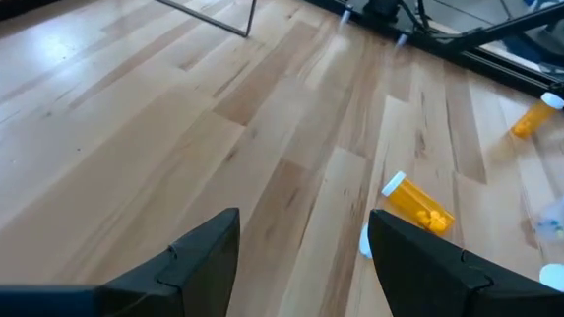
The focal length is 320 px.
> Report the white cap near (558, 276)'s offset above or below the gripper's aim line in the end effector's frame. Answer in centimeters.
Move the gripper 12.0 centimeters down.
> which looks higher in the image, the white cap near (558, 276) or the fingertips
In the image, the fingertips appear higher than the white cap near (558, 276).
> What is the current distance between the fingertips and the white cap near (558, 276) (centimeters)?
28.2 centimeters from the fingertips.
